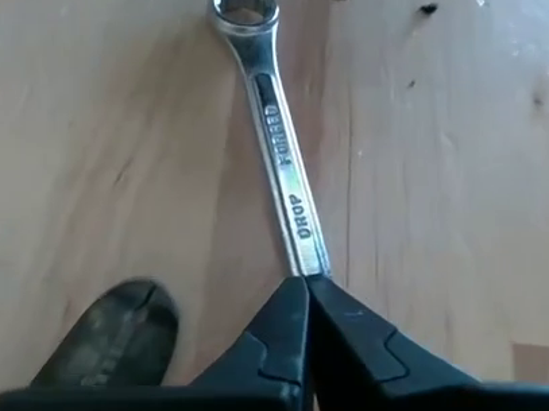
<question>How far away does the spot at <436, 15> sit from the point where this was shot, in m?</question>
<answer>In camera coordinates, the spot at <436, 15> has a depth of 0.161 metres.</answer>
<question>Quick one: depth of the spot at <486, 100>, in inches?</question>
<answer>The spot at <486, 100> lies at roughly 5.9 inches from the camera.</answer>
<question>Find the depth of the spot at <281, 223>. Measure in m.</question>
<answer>Measured from the camera, the spot at <281, 223> is 0.118 metres away.</answer>
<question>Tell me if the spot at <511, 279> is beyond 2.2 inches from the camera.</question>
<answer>yes</answer>
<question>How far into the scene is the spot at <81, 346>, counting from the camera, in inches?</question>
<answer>Measured from the camera, the spot at <81, 346> is 3.6 inches away.</answer>
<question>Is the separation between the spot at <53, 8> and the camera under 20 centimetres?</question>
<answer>yes</answer>
